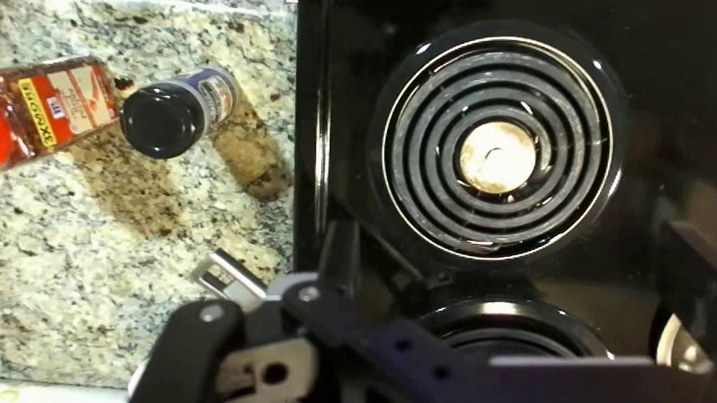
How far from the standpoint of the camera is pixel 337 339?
9.7 centimetres

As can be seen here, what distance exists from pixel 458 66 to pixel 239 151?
0.639 feet

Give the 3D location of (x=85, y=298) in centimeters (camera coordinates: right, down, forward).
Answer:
(-23.8, 8.5, 50.7)

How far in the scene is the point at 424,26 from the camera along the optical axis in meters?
0.361

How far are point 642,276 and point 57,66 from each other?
0.452 meters

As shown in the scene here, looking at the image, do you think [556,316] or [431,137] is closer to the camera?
[431,137]

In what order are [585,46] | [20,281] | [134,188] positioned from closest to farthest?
[585,46] < [134,188] < [20,281]

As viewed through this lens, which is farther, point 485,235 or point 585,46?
point 485,235

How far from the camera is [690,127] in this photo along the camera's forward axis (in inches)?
14.83

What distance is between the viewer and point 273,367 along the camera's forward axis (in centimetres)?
11.6

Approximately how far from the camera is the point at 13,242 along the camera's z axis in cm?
49.1

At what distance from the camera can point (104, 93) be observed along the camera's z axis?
1.397ft

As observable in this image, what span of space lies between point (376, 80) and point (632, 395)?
1.025ft

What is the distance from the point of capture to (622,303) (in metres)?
0.429

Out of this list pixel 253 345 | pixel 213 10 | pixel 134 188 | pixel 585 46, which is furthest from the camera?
pixel 134 188

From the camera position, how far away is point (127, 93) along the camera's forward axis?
17.43 inches

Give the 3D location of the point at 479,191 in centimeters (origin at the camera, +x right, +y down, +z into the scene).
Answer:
(8.8, -0.7, 38.8)

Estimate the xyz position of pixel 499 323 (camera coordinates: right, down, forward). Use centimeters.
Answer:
(10.7, 9.3, 41.2)

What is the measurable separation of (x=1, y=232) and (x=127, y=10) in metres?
0.221

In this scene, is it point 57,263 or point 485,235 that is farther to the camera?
point 57,263

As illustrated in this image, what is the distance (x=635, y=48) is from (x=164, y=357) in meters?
0.369

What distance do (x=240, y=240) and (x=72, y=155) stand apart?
148 millimetres

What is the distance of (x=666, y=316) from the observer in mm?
433
